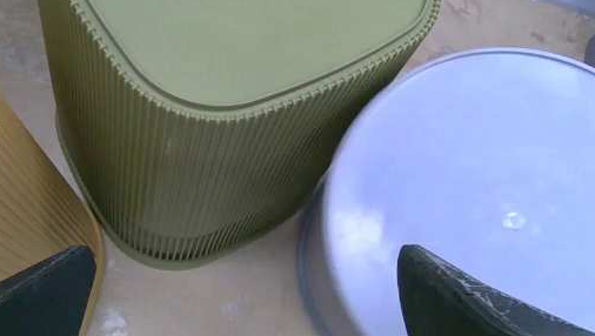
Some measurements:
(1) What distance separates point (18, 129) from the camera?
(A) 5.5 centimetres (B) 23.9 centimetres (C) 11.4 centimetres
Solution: B
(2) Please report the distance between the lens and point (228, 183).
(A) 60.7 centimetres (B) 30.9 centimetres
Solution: B
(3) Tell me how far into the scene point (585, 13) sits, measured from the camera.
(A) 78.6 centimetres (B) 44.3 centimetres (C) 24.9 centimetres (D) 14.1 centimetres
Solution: A
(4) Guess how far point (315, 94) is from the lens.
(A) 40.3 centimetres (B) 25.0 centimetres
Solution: B
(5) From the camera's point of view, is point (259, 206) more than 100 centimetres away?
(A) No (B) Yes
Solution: A
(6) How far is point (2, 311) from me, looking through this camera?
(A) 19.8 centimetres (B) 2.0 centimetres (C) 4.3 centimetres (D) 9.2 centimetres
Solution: D
